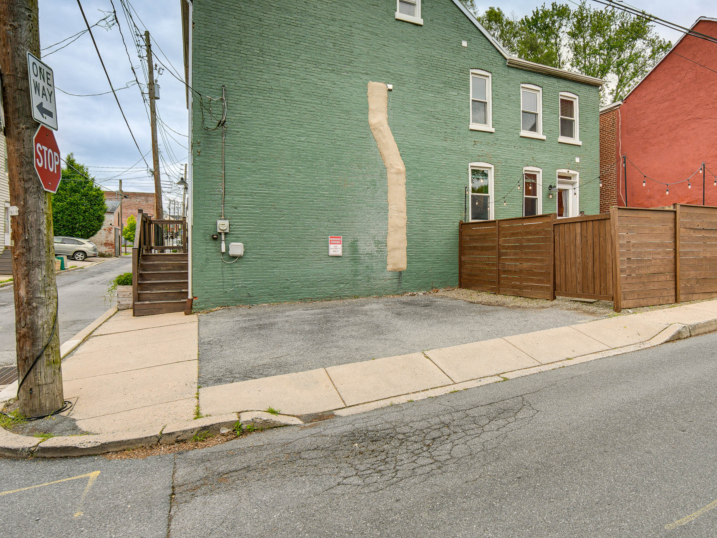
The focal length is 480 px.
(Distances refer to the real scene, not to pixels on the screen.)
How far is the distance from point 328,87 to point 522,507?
38.8ft

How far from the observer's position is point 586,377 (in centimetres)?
546

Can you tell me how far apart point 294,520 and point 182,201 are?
95.9 ft

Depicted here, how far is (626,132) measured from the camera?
1900cm

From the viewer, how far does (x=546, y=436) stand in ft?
12.9

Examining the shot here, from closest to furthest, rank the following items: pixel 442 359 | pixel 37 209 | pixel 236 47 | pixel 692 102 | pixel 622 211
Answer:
pixel 37 209
pixel 442 359
pixel 622 211
pixel 236 47
pixel 692 102

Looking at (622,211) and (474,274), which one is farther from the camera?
(474,274)

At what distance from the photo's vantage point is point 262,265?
40.4 ft

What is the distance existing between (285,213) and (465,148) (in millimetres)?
5828

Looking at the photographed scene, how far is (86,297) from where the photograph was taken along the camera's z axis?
16.6m

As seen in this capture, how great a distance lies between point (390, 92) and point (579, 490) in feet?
40.1

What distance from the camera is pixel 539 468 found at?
3391mm

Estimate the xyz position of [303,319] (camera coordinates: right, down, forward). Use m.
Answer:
(-0.99, 0.99, 9.94)

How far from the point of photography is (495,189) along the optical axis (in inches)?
581

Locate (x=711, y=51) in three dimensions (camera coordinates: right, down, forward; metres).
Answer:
(12.59, -7.81, 14.86)

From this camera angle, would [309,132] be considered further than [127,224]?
No

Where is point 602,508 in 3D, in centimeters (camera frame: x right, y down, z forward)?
(153, 149, 279)

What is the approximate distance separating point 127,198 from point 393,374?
7556 centimetres

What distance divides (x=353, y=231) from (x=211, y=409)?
8140 millimetres

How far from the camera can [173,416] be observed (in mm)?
5129

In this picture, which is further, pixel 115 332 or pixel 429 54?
pixel 429 54

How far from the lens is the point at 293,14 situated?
12563 millimetres

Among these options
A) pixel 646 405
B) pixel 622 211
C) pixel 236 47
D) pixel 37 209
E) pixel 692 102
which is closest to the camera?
pixel 646 405
